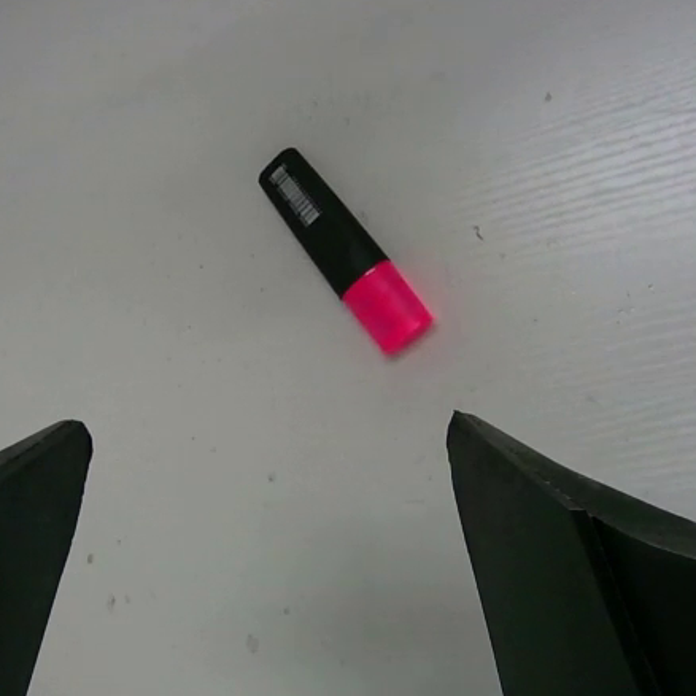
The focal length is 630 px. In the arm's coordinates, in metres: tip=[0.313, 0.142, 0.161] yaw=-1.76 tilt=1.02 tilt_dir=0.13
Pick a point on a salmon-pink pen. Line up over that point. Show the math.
Salmon-pink pen: pixel (351, 261)
Where the gripper would land: (424, 411)
Error right in the picture ~ -0.025 m
Error up in the picture ~ 0.065 m
Picture right, in the arm's axes = (cos(yaw), sin(yaw)) = (cos(-1.76), sin(-1.76)) = (-0.188, -0.982)
Picture up, in the arm's axes = (-sin(yaw), cos(yaw)) = (0.982, -0.188)
Move = error right * picture right + error up * picture up = -0.025 * (-0.188, -0.982) + 0.065 * (0.982, -0.188) = (0.069, 0.012) m
New position = tip + move = (0.313, 0.142) + (0.069, 0.012) = (0.382, 0.154) m
Distance to move = sqrt(0.069**2 + 0.012**2) = 0.070 m
Lined up before the move (within 0.02 m)? 0.070 >= 0.02, so no
